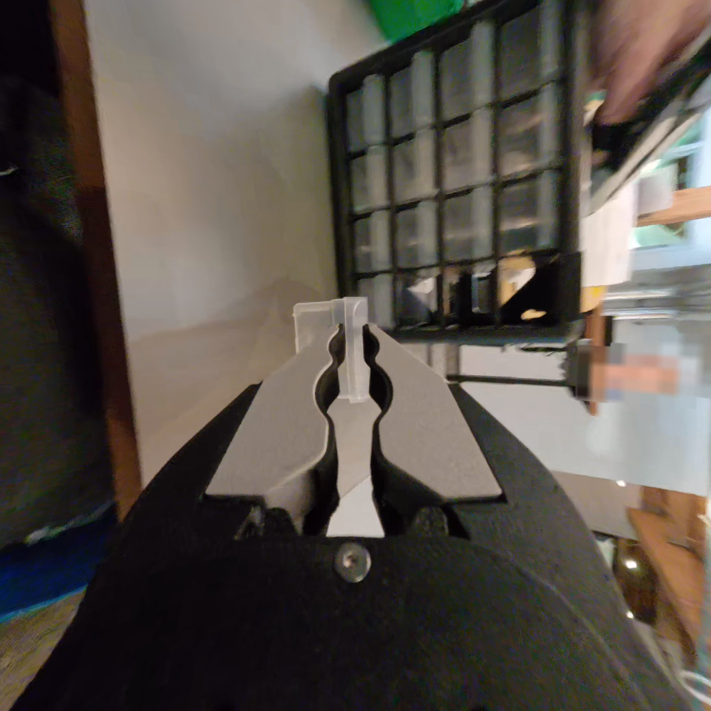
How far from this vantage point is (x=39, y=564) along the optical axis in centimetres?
46.2

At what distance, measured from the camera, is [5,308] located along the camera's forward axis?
12.9 cm

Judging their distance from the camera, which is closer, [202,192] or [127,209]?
[127,209]

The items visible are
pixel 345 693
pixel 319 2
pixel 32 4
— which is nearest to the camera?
pixel 345 693

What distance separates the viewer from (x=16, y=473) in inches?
5.67

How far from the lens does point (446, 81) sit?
0.254 m

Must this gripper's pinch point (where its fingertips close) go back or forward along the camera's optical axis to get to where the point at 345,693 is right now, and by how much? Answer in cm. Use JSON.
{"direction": "back", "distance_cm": 11.5}

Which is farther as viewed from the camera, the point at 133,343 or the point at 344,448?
the point at 344,448

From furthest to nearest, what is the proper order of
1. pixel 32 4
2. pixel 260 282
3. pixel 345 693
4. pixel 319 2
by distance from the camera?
pixel 319 2 > pixel 260 282 > pixel 32 4 > pixel 345 693

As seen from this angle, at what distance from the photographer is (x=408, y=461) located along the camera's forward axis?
71 mm

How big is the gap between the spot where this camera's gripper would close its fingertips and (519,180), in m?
0.199

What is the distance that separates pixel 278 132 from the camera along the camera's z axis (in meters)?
0.243

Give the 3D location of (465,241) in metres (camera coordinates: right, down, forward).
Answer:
(0.097, -0.100, 0.264)

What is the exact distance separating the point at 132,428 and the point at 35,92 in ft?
2.318

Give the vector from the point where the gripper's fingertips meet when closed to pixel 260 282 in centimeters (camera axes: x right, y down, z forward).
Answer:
(-7.3, -4.1, 7.4)

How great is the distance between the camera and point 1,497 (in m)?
0.144

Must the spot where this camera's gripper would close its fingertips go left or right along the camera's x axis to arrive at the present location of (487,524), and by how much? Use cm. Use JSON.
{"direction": "right", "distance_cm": 2.5}

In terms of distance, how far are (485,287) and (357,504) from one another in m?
0.288

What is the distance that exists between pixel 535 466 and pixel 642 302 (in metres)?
4.941

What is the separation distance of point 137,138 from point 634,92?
0.338 metres

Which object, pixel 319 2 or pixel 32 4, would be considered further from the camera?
pixel 319 2

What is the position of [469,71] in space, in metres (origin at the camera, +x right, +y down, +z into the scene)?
(0.094, -0.233, 0.245)

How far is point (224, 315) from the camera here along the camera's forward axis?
19.9cm

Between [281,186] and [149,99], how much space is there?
101mm

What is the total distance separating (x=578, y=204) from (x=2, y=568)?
33.06 inches

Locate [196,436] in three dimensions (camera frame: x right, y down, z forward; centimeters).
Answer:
(-4.0, 2.1, 7.6)

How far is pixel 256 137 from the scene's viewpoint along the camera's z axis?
22.3cm
